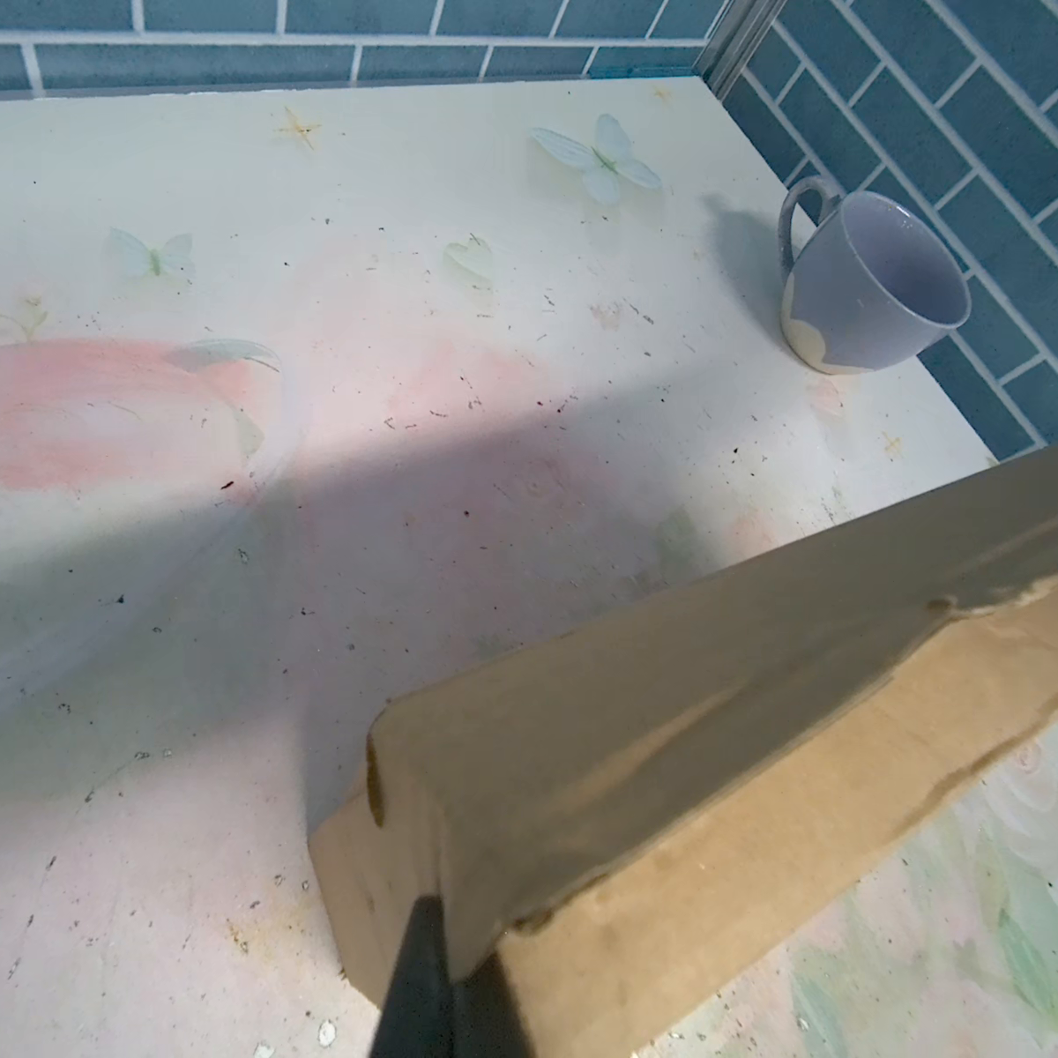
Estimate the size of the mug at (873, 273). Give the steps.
Real size ≈ 12.4 cm
Edges: (872, 192), (876, 368)
Size in the image = √((876 - 872)² + (368 - 192)²) = 176 px
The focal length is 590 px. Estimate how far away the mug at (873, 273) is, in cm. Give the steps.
Distance from the camera = focal length · real size / size in the image = 590 · 12.4 / 176 = 41.6 cm
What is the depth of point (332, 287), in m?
0.35
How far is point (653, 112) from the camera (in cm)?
54.8
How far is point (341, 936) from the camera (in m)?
0.22
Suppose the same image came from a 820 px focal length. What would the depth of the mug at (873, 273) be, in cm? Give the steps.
Distance from the camera = focal length · real size / size in the image = 820 · 12.4 / 176 = 57.8 cm
